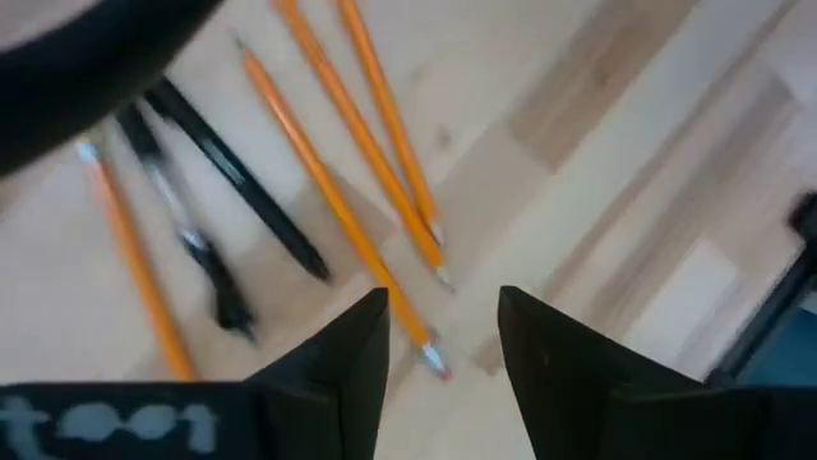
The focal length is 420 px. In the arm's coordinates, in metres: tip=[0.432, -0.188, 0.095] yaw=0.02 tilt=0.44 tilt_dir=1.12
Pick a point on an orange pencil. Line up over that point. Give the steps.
Orange pencil: at (406, 314)
Going straight down, the gripper lands at: (393, 281)
Gap right in the picture ≈ 0.006 m
Gap up in the picture ≈ -0.016 m
Picture right, in the arm's axes = (cos(yaw), sin(yaw)) = (cos(0.02), sin(0.02)) = (1.000, 0.020)
Picture up, in the arm's axes = (-sin(yaw), cos(yaw)) = (-0.020, 1.000)
Move = gap right × picture right + gap up × picture up = 0.006 × (1.000, 0.020) + (-0.016) × (-0.020, 1.000) = (0.006, -0.016) m
Target = tip + move = (0.432, -0.188) + (0.006, -0.016) = (0.438, -0.204) m
Distance to move = √(0.006² + (-0.016)²) = 0.017 m
Lined up before the move (within 0.02 m)? 0.017 < 0.02, so yes
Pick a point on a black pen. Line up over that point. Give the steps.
Black pen: at (169, 102)
Going straight down, the gripper lands at: (393, 281)
Gap right in the picture ≈ -0.099 m
Gap up in the picture ≈ 0.080 m
Picture right, in the arm's axes = (cos(yaw), sin(yaw)) = (cos(0.02), sin(0.02)) = (1.000, 0.020)
Picture up, in the arm's axes = (-sin(yaw), cos(yaw)) = (-0.020, 1.000)
Move = gap right × picture right + gap up × picture up = -0.099 × (1.000, 0.020) + 0.080 × (-0.020, 1.000) = (-0.101, 0.078) m
Target = tip + move = (0.432, -0.188) + (-0.101, 0.078) = (0.331, -0.110) m
Distance to move = √((-0.101)² + 0.078²) = 0.128 m
Lined up before the move (within 0.02 m)? 0.128 ≥ 0.02, so no
